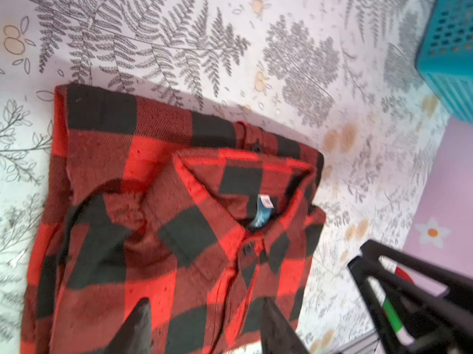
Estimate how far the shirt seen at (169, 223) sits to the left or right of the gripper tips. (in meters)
left 0.025
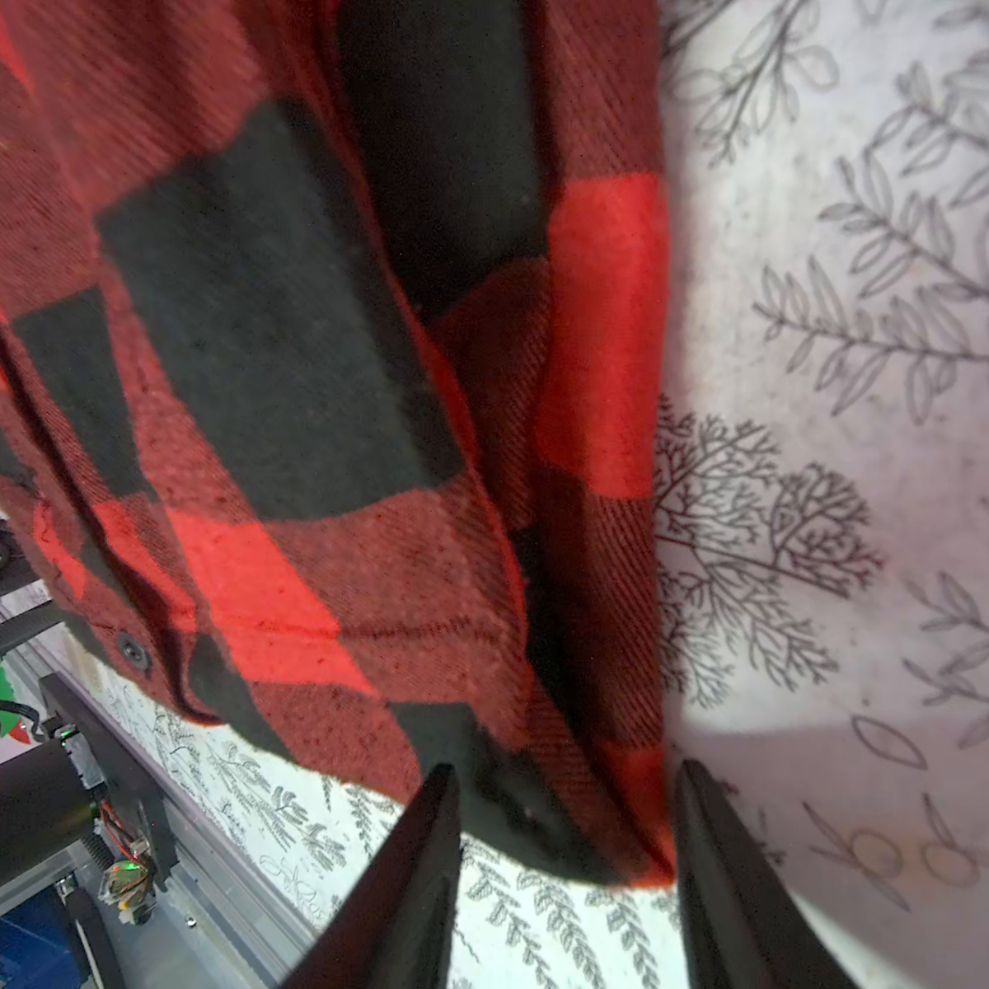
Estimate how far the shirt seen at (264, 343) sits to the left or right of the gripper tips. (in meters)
left 0.036
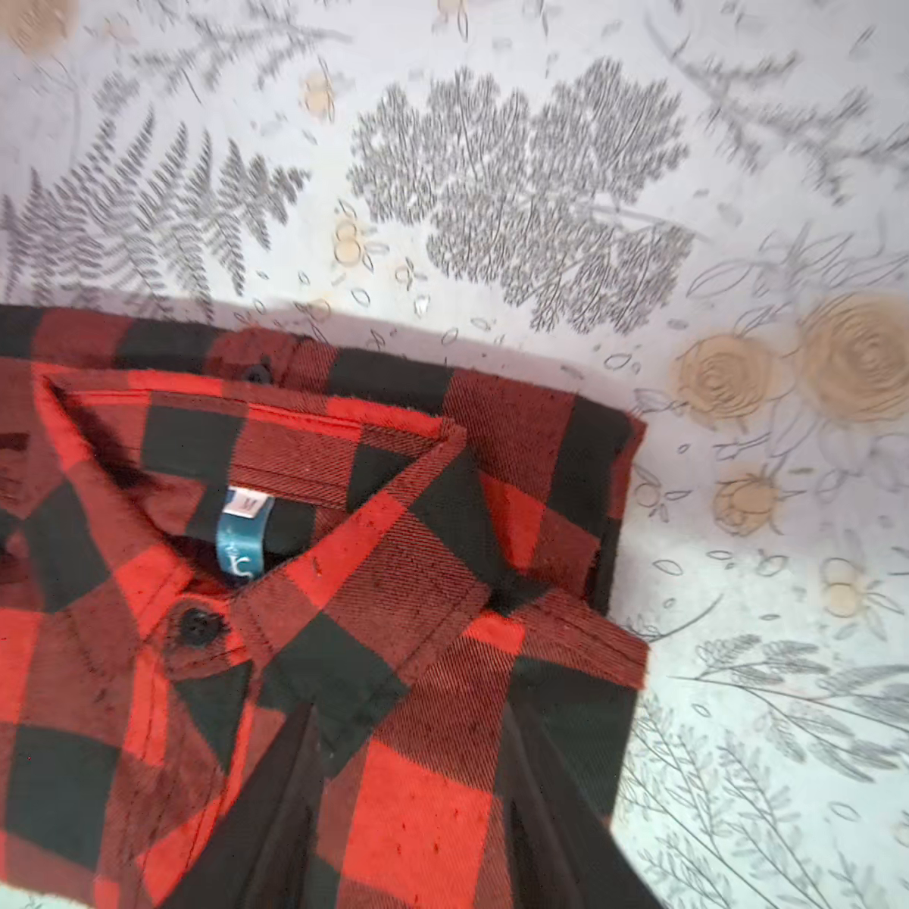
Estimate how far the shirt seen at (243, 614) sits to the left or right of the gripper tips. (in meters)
left 0.048
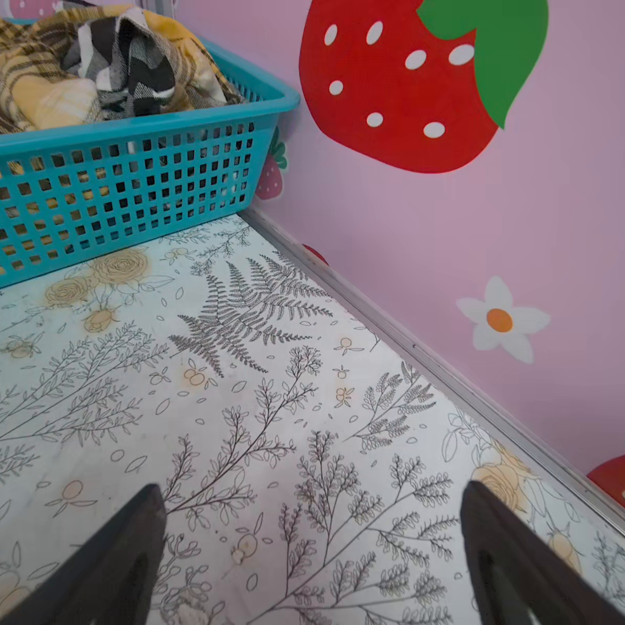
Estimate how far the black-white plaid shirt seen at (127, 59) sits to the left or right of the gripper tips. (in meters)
left 0.120
